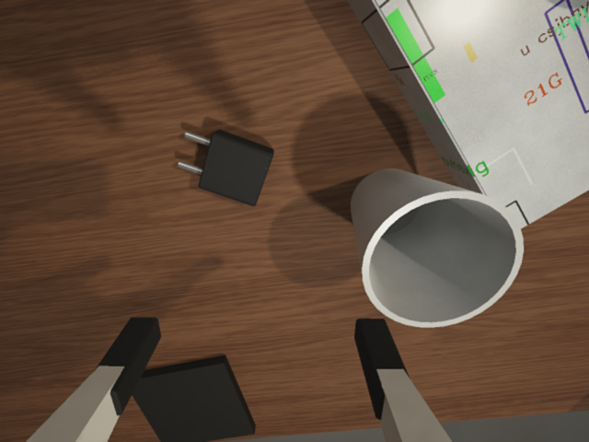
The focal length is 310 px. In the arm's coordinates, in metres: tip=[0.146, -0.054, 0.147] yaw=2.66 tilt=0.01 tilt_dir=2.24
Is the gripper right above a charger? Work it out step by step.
Charger: at (232, 166)
Spot straight below the gripper: (271, 199)
Error right in the image ≈ -0.022 m
Error up in the image ≈ 0.028 m
Image right, in the arm's axes = (cos(yaw), sin(yaw)) = (cos(2.66), sin(2.66)) = (-0.886, 0.463)
Image up, in the arm's axes = (-sin(yaw), cos(yaw)) = (-0.463, -0.886)
Move = error right × image right + error up × image up = -0.022 × (-0.886, 0.463) + 0.028 × (-0.463, -0.886) = (0.007, -0.035) m
New position = tip + move = (0.146, -0.054) + (0.007, -0.035) = (0.153, -0.089) m
Length of the move = √(0.007² + (-0.035)²) = 0.036 m
Lined up (within 0.02 m)? 0.036 ≥ 0.02, so no
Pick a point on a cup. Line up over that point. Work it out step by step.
Cup: at (432, 248)
Spot straight below the gripper: (271, 199)
Error right in the image ≈ 0.097 m
Error up in the image ≈ -0.020 m
Image right, in the arm's axes = (cos(yaw), sin(yaw)) = (cos(2.66), sin(2.66)) = (-0.886, 0.463)
Image up, in the arm's axes = (-sin(yaw), cos(yaw)) = (-0.463, -0.886)
Move = error right × image right + error up × image up = 0.097 × (-0.886, 0.463) + (-0.020) × (-0.463, -0.886) = (-0.077, 0.063) m
New position = tip + move = (0.146, -0.054) + (-0.077, 0.063) = (0.069, 0.009) m
Length of the move = √((-0.077)² + 0.063²) = 0.099 m
Lined up before the move (within 0.02 m)? 0.099 ≥ 0.02, so no
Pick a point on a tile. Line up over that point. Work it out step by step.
Tile: at (194, 401)
Spot straight below the gripper: (271, 199)
Error right in the image ≈ -0.073 m
Error up in the image ≈ -0.186 m
Image right, in the arm's axes = (cos(yaw), sin(yaw)) = (cos(2.66), sin(2.66)) = (-0.886, 0.463)
Image up, in the arm's axes = (-sin(yaw), cos(yaw)) = (-0.463, -0.886)
Move = error right × image right + error up × image up = -0.073 × (-0.886, 0.463) + (-0.186) × (-0.463, -0.886) = (0.151, 0.131) m
New position = tip + move = (0.146, -0.054) + (0.151, 0.131) = (0.297, 0.077) m
Length of the move = √(0.151² + 0.131²) = 0.200 m
Lined up before the move (within 0.02 m)? 0.200 ≥ 0.02, so no
